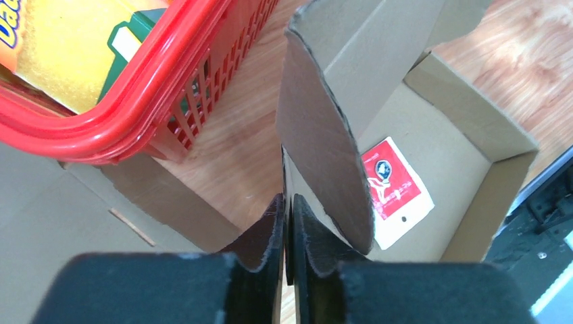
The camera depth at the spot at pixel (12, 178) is 284 mm.
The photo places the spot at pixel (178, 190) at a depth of 307 mm.
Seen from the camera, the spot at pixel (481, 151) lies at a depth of 407 mm.
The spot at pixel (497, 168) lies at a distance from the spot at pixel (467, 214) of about 79 mm.
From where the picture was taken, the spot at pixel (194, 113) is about 236 mm away.
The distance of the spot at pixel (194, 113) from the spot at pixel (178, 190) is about 107 mm.
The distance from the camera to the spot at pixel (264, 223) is 101 mm.
